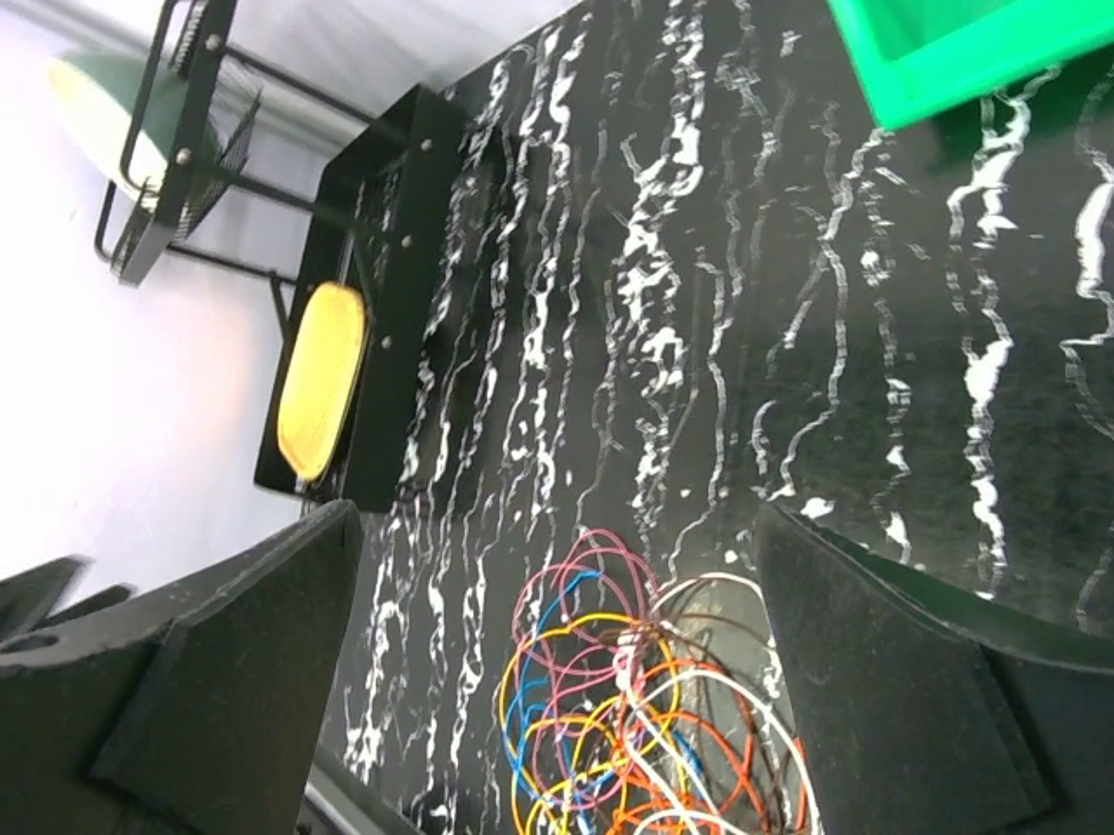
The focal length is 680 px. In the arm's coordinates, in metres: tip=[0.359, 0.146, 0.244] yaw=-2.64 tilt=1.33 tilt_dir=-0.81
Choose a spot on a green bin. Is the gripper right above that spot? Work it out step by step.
Green bin: pixel (926, 56)
Spot straight below the gripper: (938, 590)
Gap right in the image: about 0.057 m
Gap up in the image: about 0.222 m
Image right, in the arm's axes = (cos(yaw), sin(yaw)) = (cos(-2.64), sin(-2.64)) = (-0.877, -0.481)
Image up, in the arm's axes = (-sin(yaw), cos(yaw)) = (0.481, -0.877)
Move = gap right * image right + gap up * image up = 0.057 * (-0.877, -0.481) + 0.222 * (0.481, -0.877) = (0.057, -0.222) m
Target = tip + move = (0.359, 0.146) + (0.057, -0.222) = (0.416, -0.076) m
Distance to move = sqrt(0.057^2 + (-0.222)^2) = 0.229 m
Lined up (within 0.02 m)? 0.229 >= 0.02, so no
